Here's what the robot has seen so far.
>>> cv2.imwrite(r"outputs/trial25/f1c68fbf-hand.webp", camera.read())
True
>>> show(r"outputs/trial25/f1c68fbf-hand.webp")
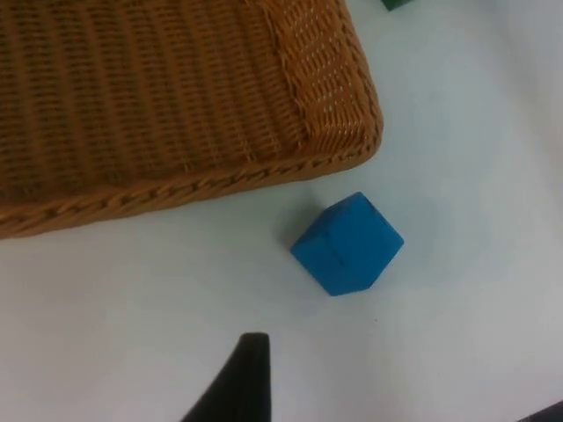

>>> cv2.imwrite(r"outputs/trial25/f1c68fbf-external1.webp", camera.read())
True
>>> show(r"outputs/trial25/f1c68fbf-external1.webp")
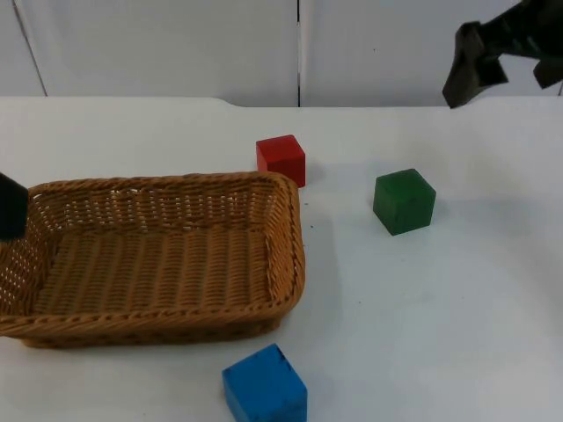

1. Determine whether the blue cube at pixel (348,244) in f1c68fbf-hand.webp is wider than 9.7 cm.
No
